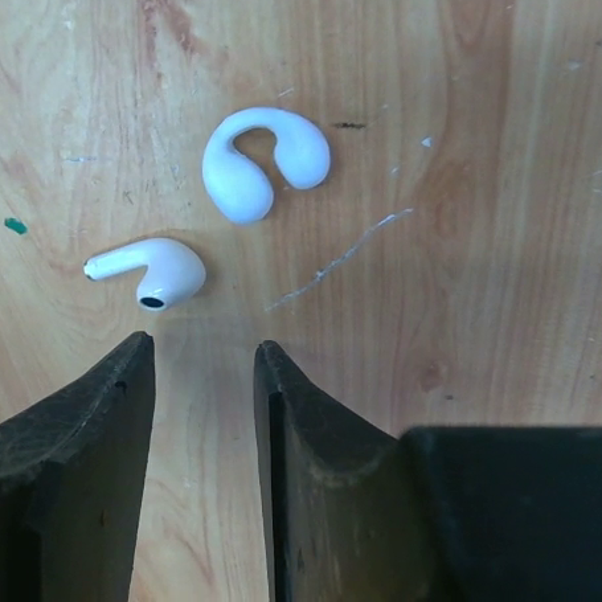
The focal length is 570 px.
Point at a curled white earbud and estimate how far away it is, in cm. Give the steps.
Location: (173, 278)
Opposite edges: (134, 242), (158, 310)
Span in pixels = sqrt((158 - 134)**2 + (310 - 242)**2) = 72 px
Actual span ~ 1.8 cm
Distance = focal length * actual span / span in pixels = 570 * 1.8 / 72 = 14.2 cm
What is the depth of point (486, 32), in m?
0.112
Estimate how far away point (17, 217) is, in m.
0.148
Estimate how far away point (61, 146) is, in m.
0.137
